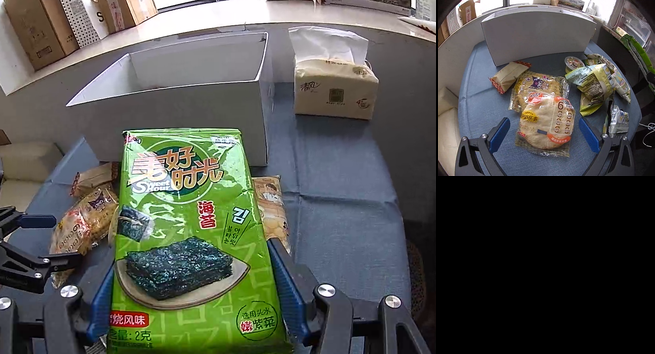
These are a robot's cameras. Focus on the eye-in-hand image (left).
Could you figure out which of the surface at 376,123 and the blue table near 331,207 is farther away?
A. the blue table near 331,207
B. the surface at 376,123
B.
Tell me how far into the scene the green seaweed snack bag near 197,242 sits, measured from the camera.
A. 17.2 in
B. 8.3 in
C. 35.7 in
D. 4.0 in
D.
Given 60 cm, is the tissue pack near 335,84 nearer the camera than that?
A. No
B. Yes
B.
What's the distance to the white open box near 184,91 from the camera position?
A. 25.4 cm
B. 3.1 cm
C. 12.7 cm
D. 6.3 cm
A.
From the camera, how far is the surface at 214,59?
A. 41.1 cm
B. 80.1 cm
A.
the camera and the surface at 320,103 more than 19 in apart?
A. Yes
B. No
B.
